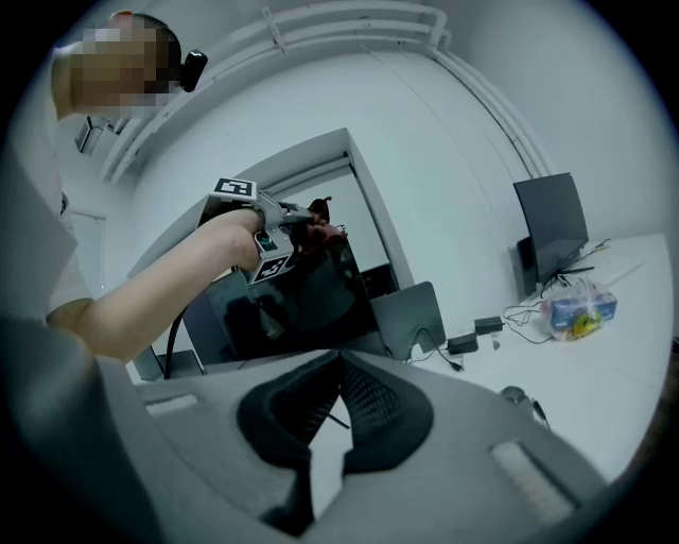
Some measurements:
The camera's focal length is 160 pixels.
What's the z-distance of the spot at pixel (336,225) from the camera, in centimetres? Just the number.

83.3

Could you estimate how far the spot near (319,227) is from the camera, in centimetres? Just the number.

30.0

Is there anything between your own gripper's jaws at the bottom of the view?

No, my dark textured jaws aren't gripping any object.

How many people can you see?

I can see one person.

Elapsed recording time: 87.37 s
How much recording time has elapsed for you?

The elapsed recording time is 87.37 s.

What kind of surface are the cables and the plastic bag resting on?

They are resting on a white tabletop.

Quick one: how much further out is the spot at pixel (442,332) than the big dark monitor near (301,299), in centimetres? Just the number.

11.8

